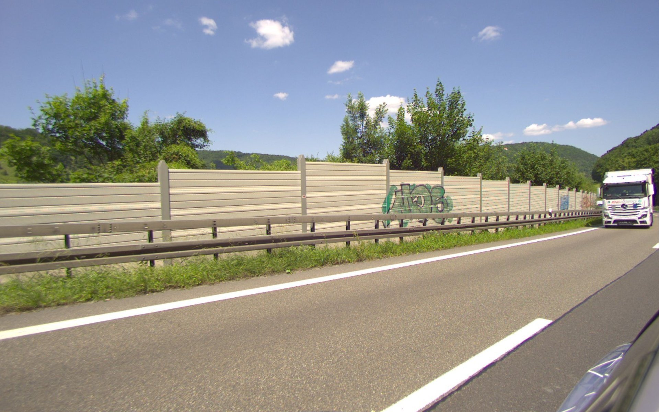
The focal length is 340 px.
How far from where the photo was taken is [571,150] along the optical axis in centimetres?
3487

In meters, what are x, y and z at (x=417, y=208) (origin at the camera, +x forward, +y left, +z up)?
(14.43, -3.93, -0.25)

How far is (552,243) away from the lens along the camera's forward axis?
13.2 m

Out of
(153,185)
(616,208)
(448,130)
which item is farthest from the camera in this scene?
(616,208)

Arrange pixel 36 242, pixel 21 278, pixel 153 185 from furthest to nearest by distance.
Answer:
pixel 153 185 > pixel 36 242 > pixel 21 278

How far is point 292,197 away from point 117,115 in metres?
9.46

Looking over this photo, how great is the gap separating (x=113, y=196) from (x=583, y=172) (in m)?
49.2

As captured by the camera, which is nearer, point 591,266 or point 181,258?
point 181,258

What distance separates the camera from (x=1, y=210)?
6.27 m

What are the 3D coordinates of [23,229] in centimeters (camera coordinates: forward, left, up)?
(533, 471, -42)

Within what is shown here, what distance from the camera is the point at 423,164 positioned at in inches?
733

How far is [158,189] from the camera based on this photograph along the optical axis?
26.0 ft

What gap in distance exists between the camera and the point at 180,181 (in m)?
8.23

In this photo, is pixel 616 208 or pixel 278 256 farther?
pixel 616 208

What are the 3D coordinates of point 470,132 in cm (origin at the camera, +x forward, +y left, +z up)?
(1913, -817, 375)

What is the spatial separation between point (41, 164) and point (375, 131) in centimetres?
1382

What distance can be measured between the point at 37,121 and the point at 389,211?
13.0 m

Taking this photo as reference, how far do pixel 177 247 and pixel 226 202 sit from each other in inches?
96.7

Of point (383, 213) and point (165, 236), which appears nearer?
point (165, 236)

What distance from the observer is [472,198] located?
1760cm

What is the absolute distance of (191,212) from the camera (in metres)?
8.41

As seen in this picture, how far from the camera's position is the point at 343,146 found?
16.0 metres

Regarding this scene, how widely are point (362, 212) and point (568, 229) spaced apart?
54.9ft
